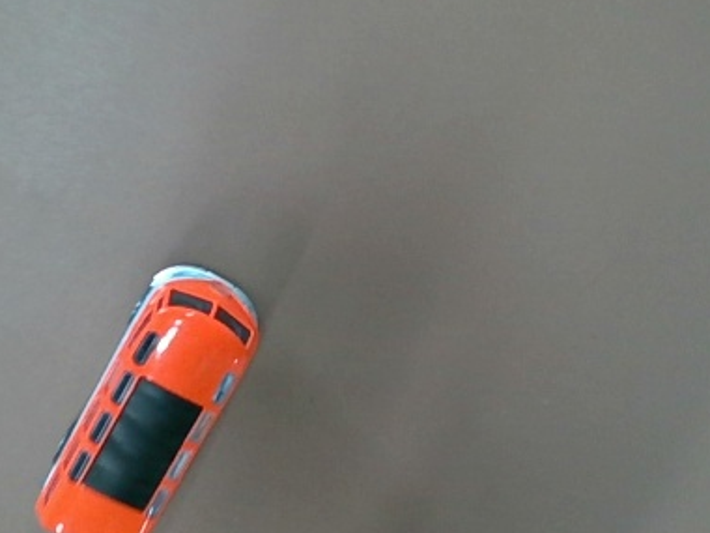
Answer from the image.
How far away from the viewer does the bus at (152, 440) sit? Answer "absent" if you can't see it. approx. 10.8 in
